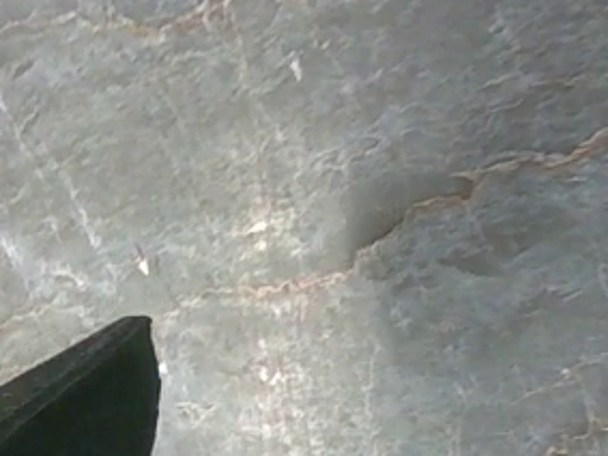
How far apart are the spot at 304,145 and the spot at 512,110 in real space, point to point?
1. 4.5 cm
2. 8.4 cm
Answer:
1
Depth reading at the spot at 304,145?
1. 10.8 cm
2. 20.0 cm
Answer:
2
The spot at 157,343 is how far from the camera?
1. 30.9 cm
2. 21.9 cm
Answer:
2
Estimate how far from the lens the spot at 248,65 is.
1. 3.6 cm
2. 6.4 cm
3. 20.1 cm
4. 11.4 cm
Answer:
3
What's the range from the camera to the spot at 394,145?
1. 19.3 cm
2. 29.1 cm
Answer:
1
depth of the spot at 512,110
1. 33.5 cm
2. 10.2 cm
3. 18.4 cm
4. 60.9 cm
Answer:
3
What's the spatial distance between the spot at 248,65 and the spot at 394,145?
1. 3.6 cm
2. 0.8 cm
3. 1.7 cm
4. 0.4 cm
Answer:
1
